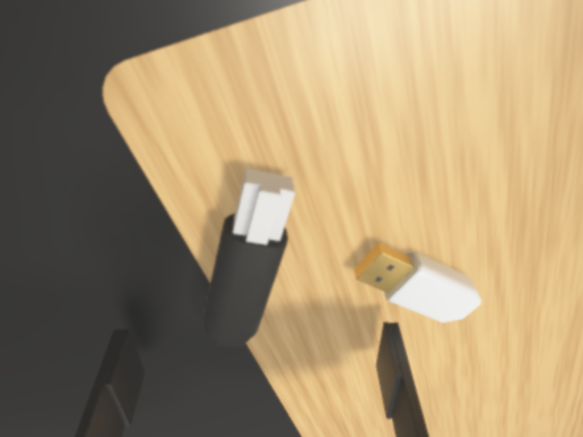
**Which sits further from the lens, point x=534, y=58 or point x=436, y=228?
a: point x=534, y=58 b: point x=436, y=228**
b

**Estimate, in the real 3D scene, the distance from the plug near x=419, y=283 to point x=534, y=58.
a: 0.062 meters b: 0.220 meters c: 0.117 meters**
a

**Could you tell me how far apart point x=228, y=150 and point x=482, y=199 really are?
a: 0.122 meters b: 0.069 meters c: 0.217 meters**
b

**Report the depth value at the plug near x=419, y=283.
a: 0.123 meters b: 0.075 meters c: 0.046 meters**
a

**What is the distance between the camera and point x=109, y=281?
a: 0.263 meters b: 0.062 meters c: 0.128 meters**
c

**From this vantage point, how far off is point x=433, y=333?
a: 0.104 meters b: 0.326 meters c: 0.152 meters d: 0.223 meters**
c

**Is point x=482, y=199 less than 0.081 meters away from where the picture was taken?
a: No b: Yes**
a

